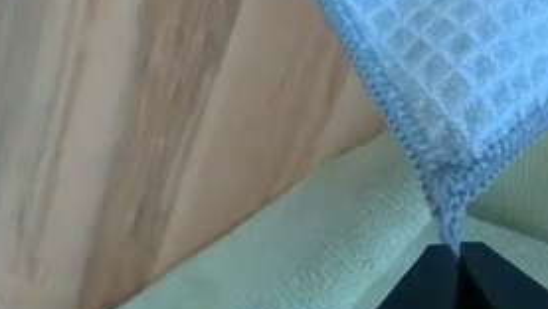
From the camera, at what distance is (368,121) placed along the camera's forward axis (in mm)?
229

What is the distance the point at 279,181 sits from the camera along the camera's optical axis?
24.9 centimetres

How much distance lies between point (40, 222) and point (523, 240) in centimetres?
20.0

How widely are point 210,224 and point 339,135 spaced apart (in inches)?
2.67

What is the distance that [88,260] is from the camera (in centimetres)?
29.3

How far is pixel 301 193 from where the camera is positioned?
0.226m

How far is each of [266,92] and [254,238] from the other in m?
0.055

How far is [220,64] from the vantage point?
9.39 inches

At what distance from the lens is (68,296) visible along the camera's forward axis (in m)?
0.304

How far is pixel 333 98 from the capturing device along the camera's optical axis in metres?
0.230

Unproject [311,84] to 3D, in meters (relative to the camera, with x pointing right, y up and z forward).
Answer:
(0.014, 0.025, 0.230)

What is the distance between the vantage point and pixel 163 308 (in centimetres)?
27.3

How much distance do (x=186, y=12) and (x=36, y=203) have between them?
0.111 meters

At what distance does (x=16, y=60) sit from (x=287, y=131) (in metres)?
0.107

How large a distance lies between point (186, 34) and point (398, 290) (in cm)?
17.2

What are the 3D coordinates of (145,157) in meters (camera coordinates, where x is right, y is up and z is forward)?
(-0.048, -0.001, 0.264)

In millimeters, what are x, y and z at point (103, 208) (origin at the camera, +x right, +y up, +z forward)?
(-68, -22, 279)

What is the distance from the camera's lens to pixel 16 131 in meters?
0.277
